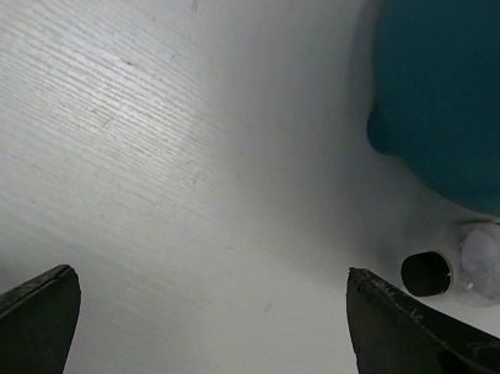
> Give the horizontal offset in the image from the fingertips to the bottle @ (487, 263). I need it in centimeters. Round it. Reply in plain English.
Should be 18 cm right.
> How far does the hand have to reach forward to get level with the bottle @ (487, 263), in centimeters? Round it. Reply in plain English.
About 11 cm along the axis.
